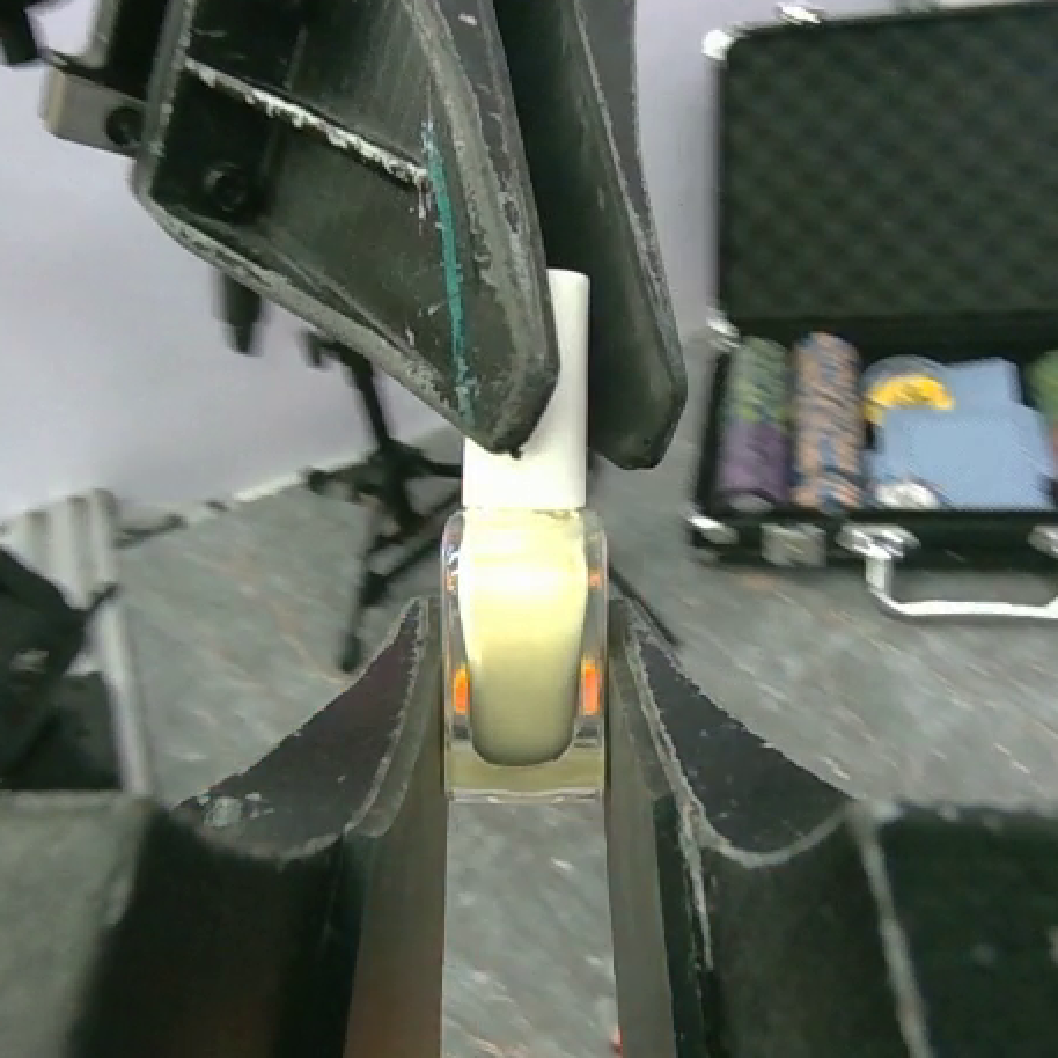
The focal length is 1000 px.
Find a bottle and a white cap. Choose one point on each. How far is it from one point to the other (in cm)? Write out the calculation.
Bottle: pixel (524, 572), depth: about 11.8 cm
White cap: pixel (538, 480), depth: about 12.3 cm
Gap in the image plane: about 1.1 cm
Depth gap = 12.3 - 11.8 = 0.5 cm
Straight-line distance = sqrt(gap in the image plane^2 + depth gap^2) = sqrt(1.1^2 + 0.5^2) = 1.2 cm
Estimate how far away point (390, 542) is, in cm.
60.6
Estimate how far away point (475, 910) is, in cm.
42.3
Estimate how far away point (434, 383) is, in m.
0.12
